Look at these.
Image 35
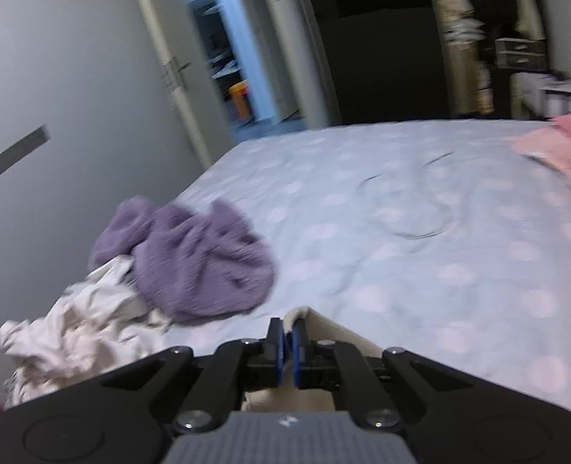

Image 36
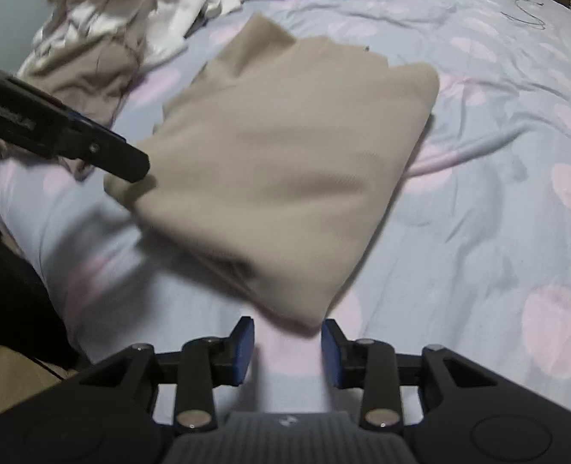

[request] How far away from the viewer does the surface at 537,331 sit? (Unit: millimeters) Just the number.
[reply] 154
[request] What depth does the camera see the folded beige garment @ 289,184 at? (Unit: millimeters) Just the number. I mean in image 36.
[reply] 188
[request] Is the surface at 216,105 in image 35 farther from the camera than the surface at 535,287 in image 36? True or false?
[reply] true
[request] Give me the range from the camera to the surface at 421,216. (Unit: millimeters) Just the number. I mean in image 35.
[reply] 767
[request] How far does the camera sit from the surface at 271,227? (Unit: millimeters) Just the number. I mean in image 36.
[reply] 180
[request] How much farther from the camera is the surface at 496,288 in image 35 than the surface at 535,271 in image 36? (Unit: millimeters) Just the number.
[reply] 341
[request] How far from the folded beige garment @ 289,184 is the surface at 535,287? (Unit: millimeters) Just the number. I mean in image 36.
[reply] 183
